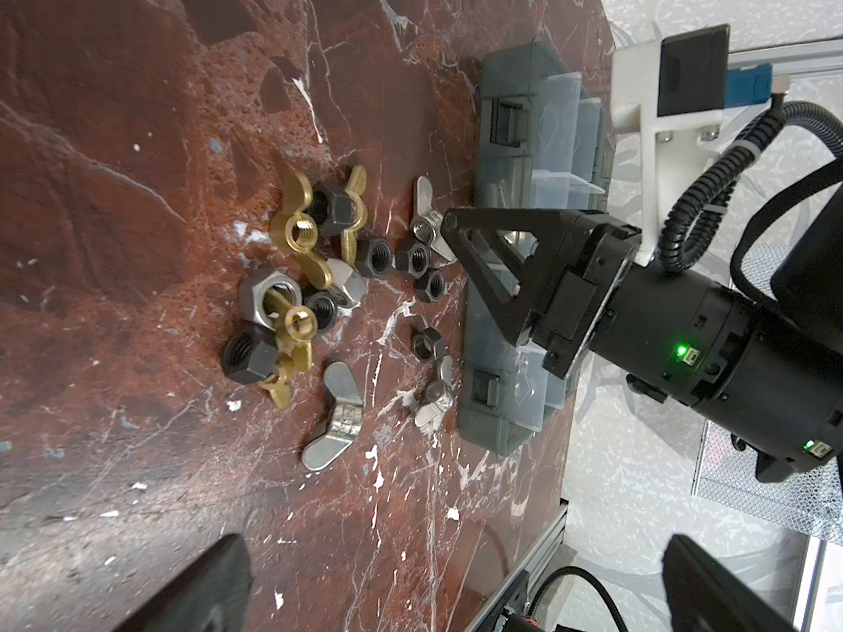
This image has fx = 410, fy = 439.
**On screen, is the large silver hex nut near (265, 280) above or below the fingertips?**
Above.

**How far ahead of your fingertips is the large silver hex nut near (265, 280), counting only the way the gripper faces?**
4.0 inches.

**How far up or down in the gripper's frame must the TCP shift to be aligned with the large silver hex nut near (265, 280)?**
Up by 1.0 inches.

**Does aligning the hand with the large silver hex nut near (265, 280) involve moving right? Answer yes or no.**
No.

